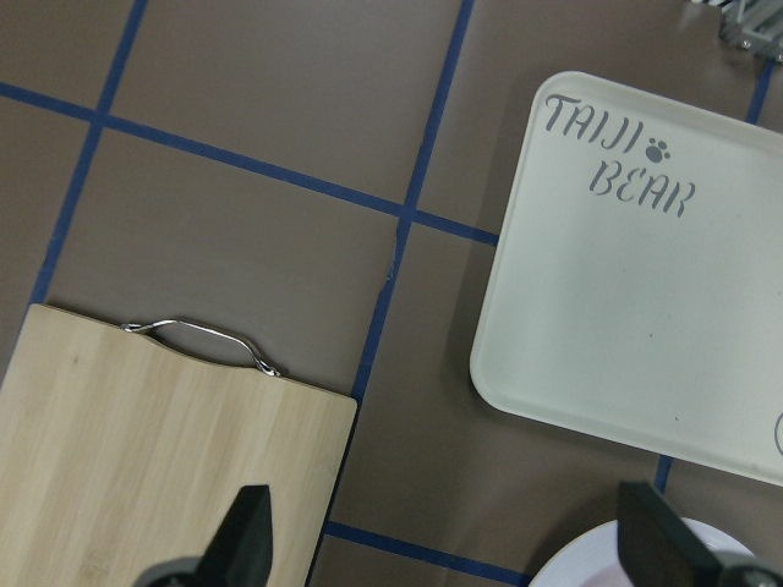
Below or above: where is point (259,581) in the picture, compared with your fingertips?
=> below
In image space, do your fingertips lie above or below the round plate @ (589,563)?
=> above
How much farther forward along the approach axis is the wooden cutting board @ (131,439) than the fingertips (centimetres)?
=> 23.7 cm
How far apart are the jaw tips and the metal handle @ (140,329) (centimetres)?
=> 32.7 cm
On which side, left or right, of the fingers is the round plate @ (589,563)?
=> right
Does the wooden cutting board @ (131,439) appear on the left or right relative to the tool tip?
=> left
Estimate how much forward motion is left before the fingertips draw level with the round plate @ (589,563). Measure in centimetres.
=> 22.2 cm
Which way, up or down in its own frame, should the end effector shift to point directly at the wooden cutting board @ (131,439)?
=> down
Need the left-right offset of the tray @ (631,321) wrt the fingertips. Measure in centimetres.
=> right by 17.0 cm
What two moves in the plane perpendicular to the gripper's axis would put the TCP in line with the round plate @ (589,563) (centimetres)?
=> right by 12.4 cm, down by 15.5 cm
